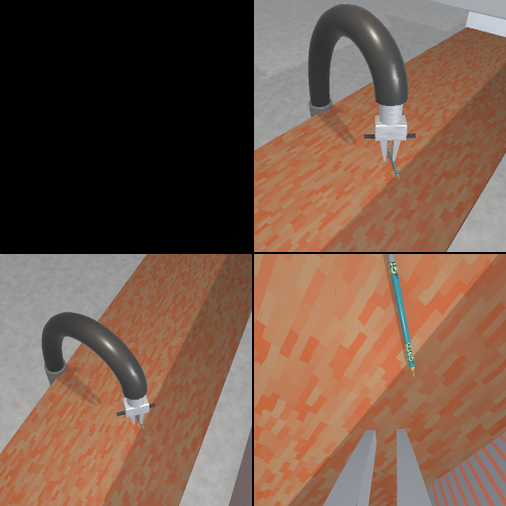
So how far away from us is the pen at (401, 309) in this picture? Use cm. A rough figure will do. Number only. 14
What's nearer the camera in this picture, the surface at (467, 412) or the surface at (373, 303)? surface at (373, 303)
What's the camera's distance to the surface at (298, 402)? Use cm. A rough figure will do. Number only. 21
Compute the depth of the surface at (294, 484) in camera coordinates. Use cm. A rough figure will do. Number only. 30
